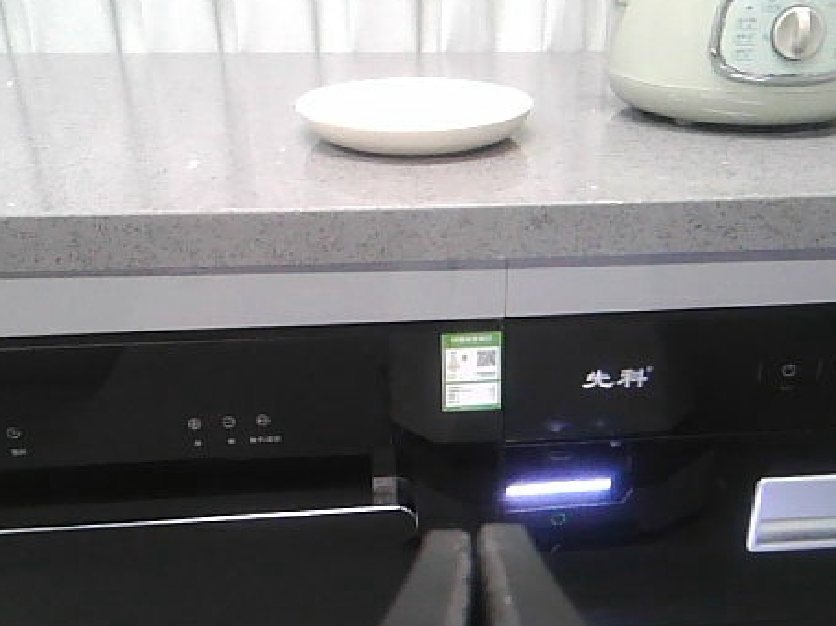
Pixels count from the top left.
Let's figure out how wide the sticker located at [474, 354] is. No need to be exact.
42 mm
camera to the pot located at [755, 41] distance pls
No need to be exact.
713 mm
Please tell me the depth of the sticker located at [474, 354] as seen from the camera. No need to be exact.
669 mm
